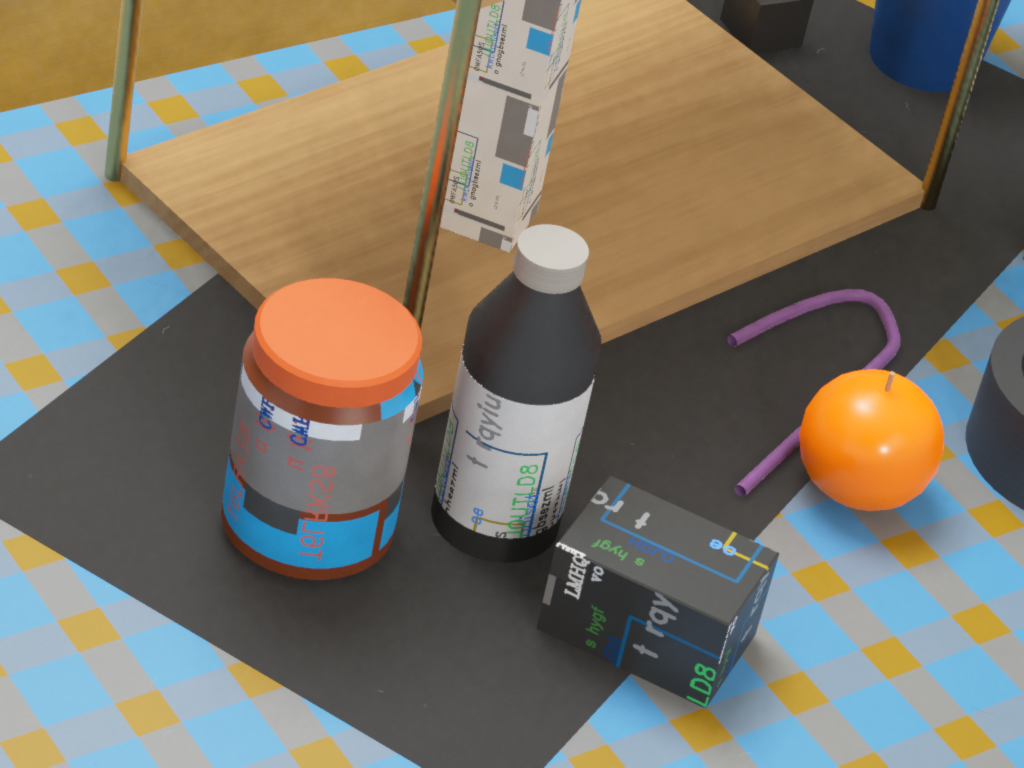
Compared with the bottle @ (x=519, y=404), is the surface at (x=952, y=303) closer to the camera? No.
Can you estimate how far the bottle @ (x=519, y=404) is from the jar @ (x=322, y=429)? 0.09 m.
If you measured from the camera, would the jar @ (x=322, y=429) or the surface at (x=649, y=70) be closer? The jar @ (x=322, y=429).
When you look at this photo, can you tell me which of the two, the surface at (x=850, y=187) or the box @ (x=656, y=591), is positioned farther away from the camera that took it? The surface at (x=850, y=187).
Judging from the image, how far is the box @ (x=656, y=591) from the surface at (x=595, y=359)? 0.10 m.
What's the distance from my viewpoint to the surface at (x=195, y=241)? 1.54 m.
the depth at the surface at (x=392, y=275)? 1.54 m.
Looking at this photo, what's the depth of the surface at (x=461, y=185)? 1.55 m.
